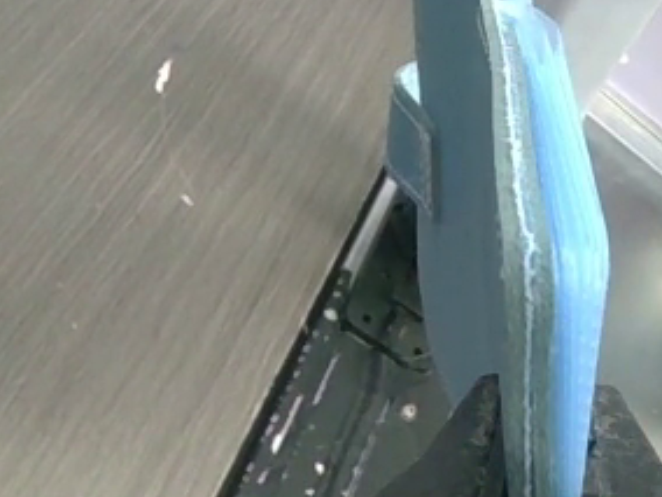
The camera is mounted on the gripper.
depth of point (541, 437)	10.2 cm
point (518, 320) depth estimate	10.4 cm
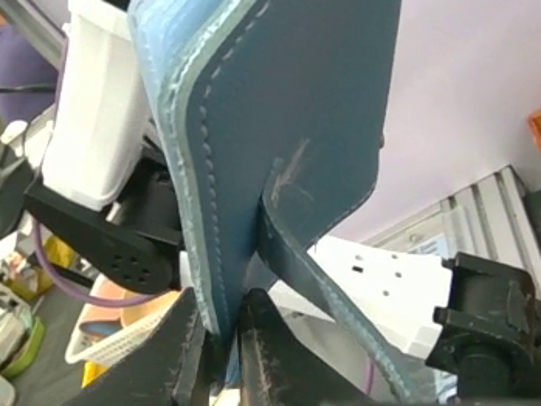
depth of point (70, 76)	38.9 cm
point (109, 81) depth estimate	38.3 cm
